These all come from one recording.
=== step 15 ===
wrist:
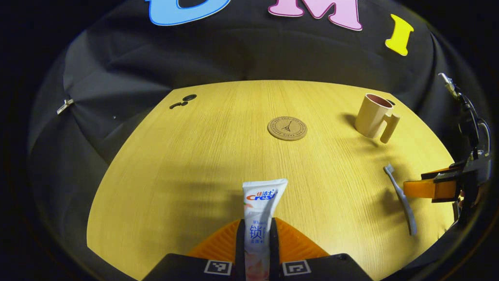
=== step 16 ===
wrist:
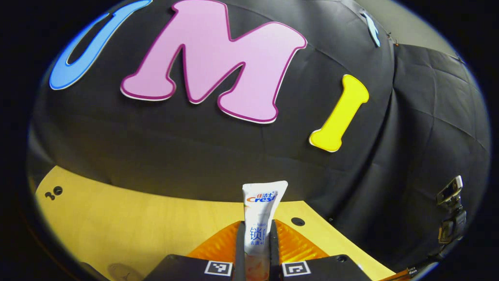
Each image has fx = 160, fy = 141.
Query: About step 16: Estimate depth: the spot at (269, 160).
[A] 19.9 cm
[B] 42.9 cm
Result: B
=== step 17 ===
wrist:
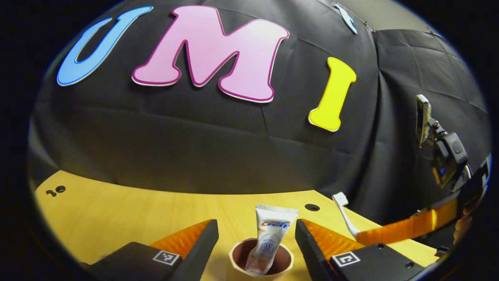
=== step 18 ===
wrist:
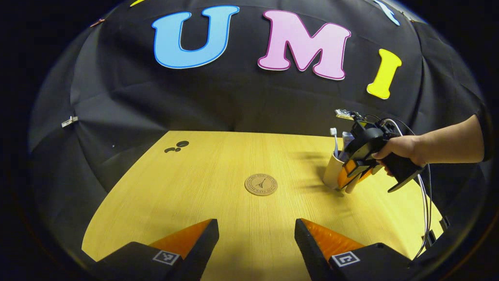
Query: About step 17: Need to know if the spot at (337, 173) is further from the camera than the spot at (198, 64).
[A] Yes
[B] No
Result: A
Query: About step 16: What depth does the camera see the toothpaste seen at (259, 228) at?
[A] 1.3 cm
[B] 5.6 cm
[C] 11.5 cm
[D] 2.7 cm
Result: C
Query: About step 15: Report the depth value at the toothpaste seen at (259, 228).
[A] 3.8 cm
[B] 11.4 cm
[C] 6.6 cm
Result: B
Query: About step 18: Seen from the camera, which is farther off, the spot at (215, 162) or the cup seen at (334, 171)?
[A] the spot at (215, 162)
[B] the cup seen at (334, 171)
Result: A
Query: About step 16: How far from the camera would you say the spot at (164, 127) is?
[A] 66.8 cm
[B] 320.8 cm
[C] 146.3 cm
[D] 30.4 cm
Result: D
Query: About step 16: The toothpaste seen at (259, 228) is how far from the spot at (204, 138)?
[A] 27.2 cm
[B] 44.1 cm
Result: A
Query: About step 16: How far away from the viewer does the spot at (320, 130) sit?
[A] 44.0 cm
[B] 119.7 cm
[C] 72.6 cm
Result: A
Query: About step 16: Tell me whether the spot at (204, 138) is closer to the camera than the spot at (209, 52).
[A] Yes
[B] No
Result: B
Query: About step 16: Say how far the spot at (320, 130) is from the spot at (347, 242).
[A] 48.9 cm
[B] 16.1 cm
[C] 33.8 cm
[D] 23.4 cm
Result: A
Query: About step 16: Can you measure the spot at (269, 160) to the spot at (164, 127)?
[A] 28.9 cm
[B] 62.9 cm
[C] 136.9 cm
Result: A
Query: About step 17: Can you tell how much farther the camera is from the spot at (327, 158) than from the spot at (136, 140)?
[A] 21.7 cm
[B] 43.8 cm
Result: A
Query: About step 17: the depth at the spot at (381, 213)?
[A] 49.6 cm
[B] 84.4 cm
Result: A
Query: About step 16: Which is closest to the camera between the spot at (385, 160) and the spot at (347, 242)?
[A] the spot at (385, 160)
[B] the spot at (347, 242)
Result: B
